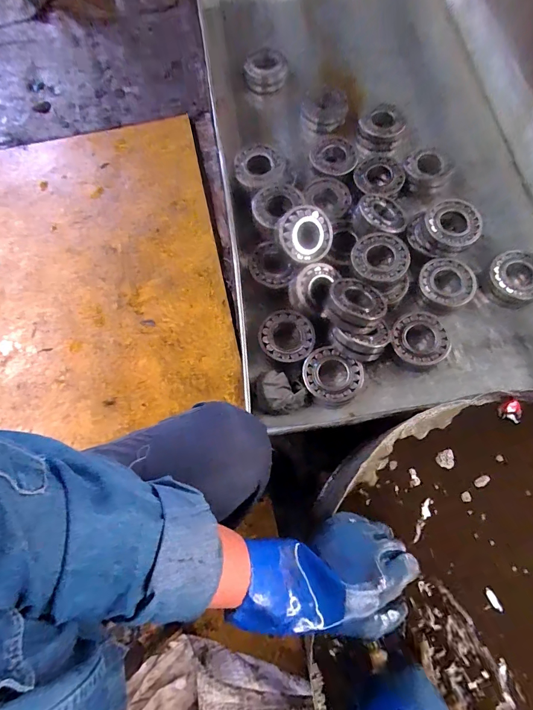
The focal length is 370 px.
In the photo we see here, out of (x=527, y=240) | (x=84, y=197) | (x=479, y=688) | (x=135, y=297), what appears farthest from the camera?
(x=84, y=197)

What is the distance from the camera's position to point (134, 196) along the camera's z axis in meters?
1.18

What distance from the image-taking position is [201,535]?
0.29 m

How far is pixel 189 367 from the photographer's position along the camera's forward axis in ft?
2.98

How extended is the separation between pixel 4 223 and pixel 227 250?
2.379 ft

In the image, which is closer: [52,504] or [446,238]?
[52,504]

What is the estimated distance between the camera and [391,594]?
38.4 centimetres

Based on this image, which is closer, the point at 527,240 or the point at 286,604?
the point at 286,604

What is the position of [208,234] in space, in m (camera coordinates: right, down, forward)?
(-0.169, -0.349, 1.067)

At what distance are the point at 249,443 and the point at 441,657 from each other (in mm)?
359

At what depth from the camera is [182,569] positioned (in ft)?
0.90

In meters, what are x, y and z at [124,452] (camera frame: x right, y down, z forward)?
(-0.148, 0.101, 0.382)

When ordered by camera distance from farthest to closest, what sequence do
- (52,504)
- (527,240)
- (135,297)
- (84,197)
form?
(84,197)
(135,297)
(527,240)
(52,504)

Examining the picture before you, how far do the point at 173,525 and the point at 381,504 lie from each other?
12.45 inches

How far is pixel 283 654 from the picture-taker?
0.71 metres

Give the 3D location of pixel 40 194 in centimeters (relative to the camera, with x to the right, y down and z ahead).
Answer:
(-76.0, -54.1, 123.7)

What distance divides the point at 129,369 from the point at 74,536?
28.75 inches

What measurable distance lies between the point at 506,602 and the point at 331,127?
1.00 metres

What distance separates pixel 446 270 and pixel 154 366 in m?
0.70

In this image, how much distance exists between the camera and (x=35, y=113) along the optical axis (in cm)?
154.1

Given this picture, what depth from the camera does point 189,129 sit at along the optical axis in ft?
3.83

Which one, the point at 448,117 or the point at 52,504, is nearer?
the point at 52,504

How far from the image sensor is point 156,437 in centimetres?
38.4
